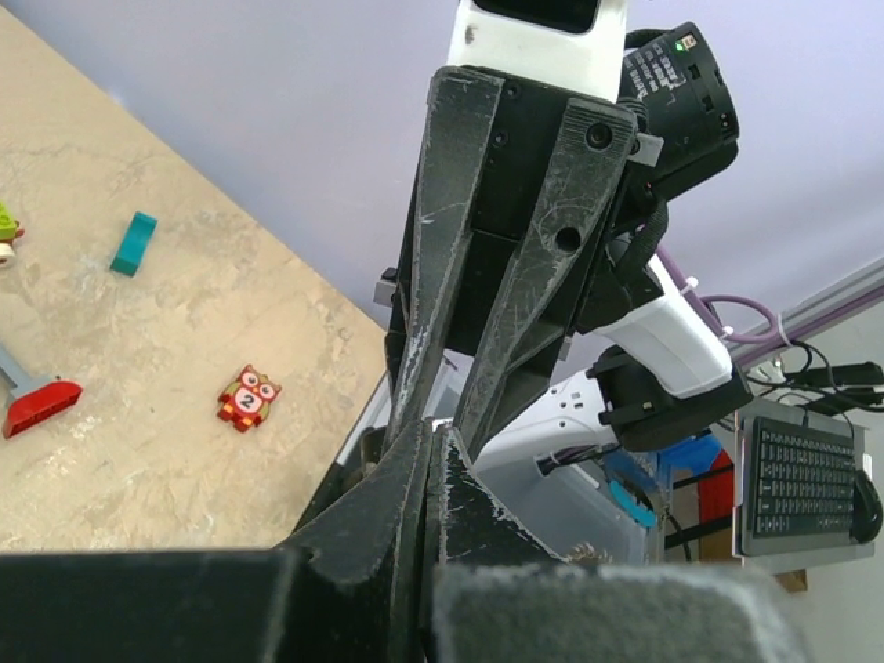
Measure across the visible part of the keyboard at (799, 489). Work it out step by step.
True size ~ 12.9 cm
Edges: (797, 535), (804, 427)
Apparent size = sqrt((804 - 797)**2 + (535 - 427)**2) = 108 px
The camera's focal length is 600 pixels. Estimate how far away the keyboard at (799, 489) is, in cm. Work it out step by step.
Distance = focal length * true size / apparent size = 600 * 12.9 / 108 = 71.7 cm
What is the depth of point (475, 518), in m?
0.087
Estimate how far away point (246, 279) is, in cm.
77.1
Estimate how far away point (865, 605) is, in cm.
231.0
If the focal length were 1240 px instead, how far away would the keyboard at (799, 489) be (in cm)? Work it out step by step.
Distance = focal length * true size / apparent size = 1240 * 12.9 / 108 = 148.1 cm
